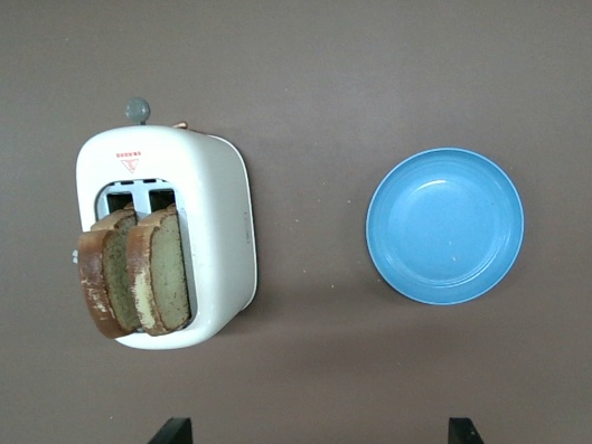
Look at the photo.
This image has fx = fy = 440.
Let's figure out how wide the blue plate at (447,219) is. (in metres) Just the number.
0.198

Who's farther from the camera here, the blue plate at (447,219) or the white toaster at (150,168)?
blue plate

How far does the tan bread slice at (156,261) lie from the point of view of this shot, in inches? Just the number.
14.3

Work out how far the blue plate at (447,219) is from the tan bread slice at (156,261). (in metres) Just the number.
0.356

